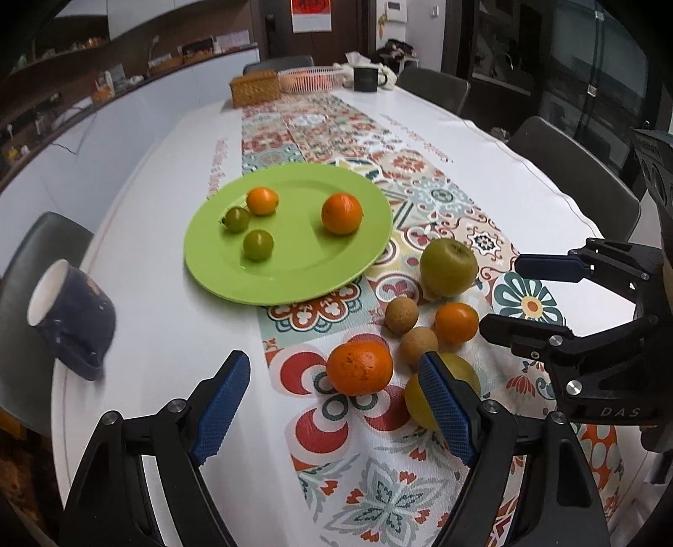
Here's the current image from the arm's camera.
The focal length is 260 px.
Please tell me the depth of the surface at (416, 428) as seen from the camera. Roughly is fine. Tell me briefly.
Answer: It's roughly 15 cm from the lens.
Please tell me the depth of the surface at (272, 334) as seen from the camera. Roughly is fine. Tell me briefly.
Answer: It's roughly 20 cm from the lens.
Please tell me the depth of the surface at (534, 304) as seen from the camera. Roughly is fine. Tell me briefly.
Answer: It's roughly 20 cm from the lens.
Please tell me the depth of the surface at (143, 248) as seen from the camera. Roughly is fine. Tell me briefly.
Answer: It's roughly 27 cm from the lens.
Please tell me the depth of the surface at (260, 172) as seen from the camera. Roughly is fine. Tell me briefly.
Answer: It's roughly 31 cm from the lens.
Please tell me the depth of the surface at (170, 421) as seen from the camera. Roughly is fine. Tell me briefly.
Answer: It's roughly 6 cm from the lens.
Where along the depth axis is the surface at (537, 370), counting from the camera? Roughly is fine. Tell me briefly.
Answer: I'd say 17 cm.
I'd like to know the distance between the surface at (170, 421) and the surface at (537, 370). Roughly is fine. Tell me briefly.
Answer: Roughly 25 cm.
